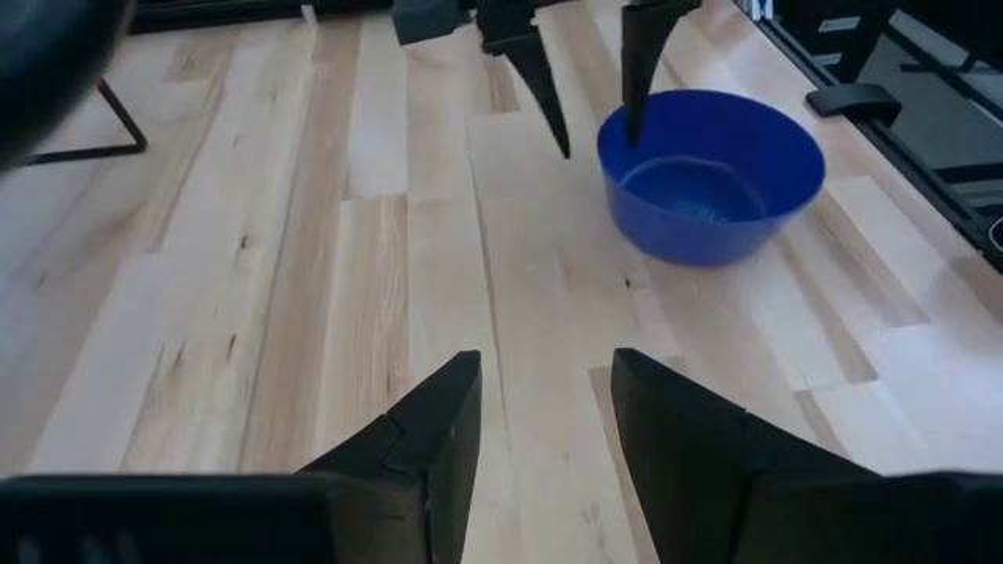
will need to grip the blue bowl seen at 723,171, how wide is it Answer: about 11.8 cm
From where this photo was taken, how far away is the blue bowl seen at 723,171? Answer: about 32.6 cm
